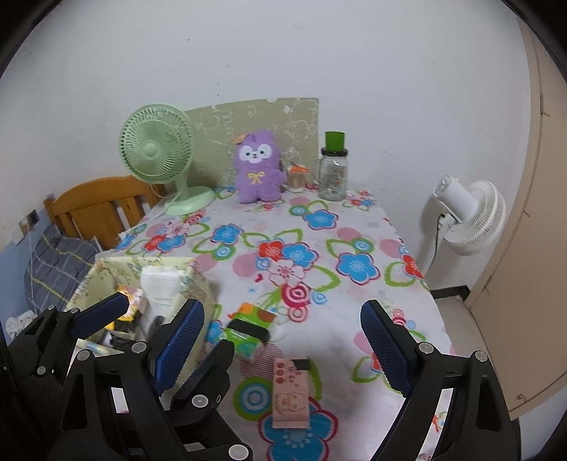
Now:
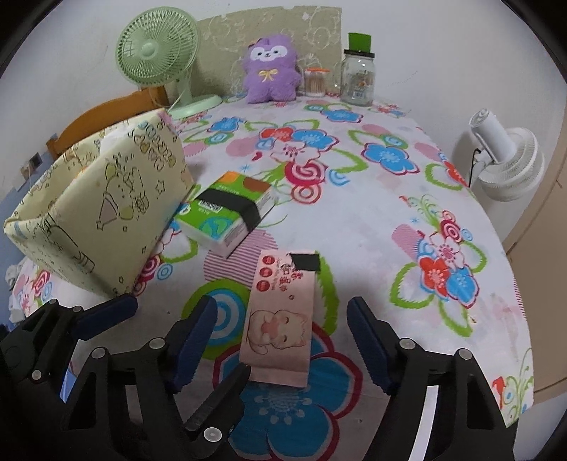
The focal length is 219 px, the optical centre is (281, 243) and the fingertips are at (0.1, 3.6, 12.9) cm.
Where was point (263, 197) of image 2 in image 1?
[271, 324]
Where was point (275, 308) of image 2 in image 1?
[288, 391]
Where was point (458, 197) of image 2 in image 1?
[409, 291]
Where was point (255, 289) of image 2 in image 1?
[275, 382]
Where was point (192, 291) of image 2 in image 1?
[236, 385]
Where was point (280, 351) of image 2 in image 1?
[293, 412]
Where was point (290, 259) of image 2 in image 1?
[292, 363]
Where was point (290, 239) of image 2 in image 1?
[291, 350]
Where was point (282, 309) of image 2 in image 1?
[291, 391]
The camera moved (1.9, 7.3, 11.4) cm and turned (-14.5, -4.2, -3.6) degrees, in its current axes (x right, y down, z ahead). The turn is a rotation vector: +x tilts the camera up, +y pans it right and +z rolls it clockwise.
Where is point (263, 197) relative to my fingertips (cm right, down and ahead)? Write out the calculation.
Match in image 1: (271, 324)
Lens distortion: too large to triangulate
Depth ≈ 17.9 cm
Right of the camera = (x - centre x) · depth / focal length = (263 - 281) · 17.9 / 219 = -1.5 cm
Down from the camera = (y - centre y) · depth / focal length = (197 - 243) · 17.9 / 219 = -3.8 cm
From the fingertips = (right, down, depth) - fingertips = (-1.5, -3.8, 17.9) - (0.1, 3.6, 12.9) = (-1.6, -7.4, 5.0) cm
Would the fingertips close on that exact spot? no
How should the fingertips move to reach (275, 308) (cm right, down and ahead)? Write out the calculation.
Match in image 1: (288, 391)
Lens distortion: too large to triangulate
Depth ≈ 12.8 cm
Right of the camera ≈ -0.4 cm
Down from the camera ≈ 4.0 cm
From the fingertips = (right, down, depth) - fingertips = (-0.4, 4.0, 12.8) - (0.1, 3.6, 12.9) = (-0.5, 0.4, -0.1) cm
Would the fingertips close on that exact spot? yes
